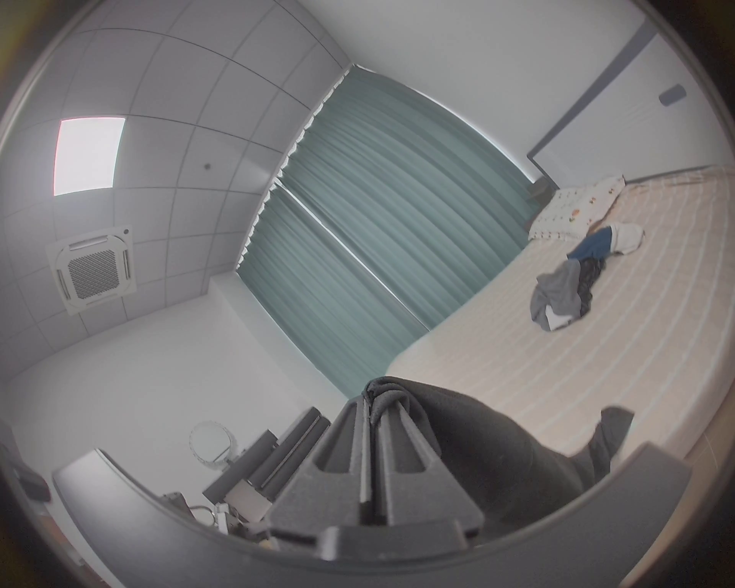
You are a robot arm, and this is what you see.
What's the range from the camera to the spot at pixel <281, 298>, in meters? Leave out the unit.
2.7
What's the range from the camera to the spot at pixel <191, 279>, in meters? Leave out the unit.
2.2
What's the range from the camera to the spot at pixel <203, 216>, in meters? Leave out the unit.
1.8
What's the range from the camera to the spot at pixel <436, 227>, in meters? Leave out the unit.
1.7
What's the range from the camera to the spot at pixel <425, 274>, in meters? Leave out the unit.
1.9
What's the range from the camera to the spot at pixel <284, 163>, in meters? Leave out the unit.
2.1
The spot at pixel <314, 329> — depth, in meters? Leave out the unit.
2.6
